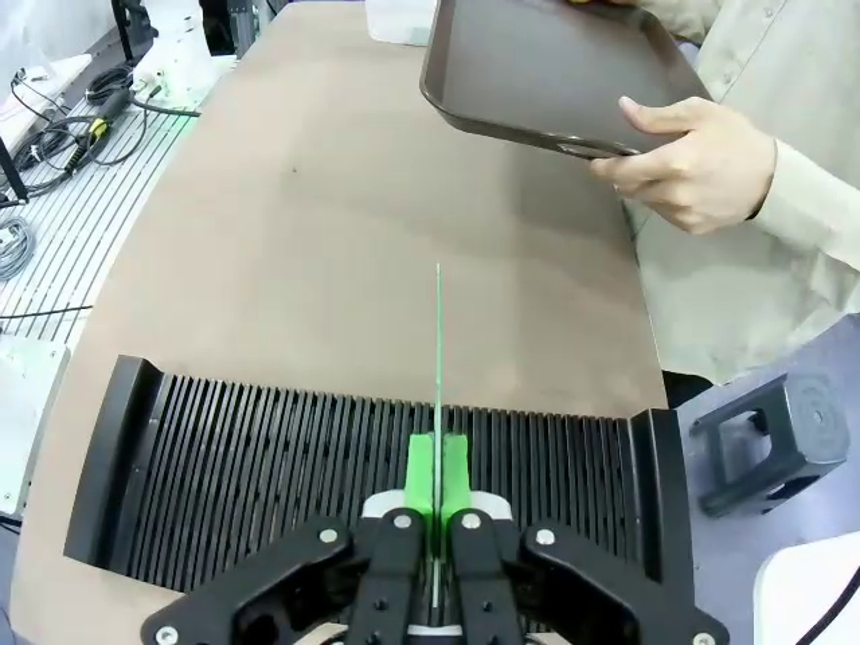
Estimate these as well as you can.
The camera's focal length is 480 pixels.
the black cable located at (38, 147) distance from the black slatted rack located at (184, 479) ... 94cm
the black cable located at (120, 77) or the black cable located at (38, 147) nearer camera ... the black cable located at (38, 147)
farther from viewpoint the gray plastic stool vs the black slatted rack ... the gray plastic stool
